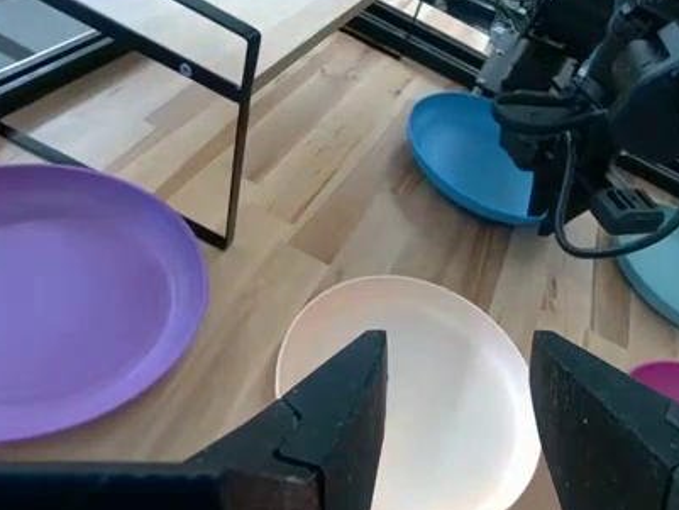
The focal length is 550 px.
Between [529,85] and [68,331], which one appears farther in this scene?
[529,85]

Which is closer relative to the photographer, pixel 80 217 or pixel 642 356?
pixel 80 217

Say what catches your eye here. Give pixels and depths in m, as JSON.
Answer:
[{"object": "peach plate", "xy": [414, 399], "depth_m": 0.378}]

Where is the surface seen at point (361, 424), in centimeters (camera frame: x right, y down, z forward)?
(0.3, 2.3, 7.6)

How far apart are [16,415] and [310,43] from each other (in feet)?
0.929

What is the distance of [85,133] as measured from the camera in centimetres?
47.5

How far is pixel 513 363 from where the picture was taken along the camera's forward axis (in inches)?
15.87

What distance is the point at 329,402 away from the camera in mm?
74

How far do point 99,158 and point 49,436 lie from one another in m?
0.227

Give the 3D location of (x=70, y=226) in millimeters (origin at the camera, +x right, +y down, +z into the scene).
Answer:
(-182, -20, 404)

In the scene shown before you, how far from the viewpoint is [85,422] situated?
30.6 centimetres

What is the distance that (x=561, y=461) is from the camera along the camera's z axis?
0.085 m

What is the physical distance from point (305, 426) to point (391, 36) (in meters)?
0.717

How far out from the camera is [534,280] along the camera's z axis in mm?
491

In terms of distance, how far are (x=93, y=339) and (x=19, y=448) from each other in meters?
0.070

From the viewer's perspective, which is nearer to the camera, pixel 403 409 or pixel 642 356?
pixel 403 409

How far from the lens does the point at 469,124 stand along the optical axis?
2.019 ft

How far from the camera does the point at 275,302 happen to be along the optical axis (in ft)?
1.339
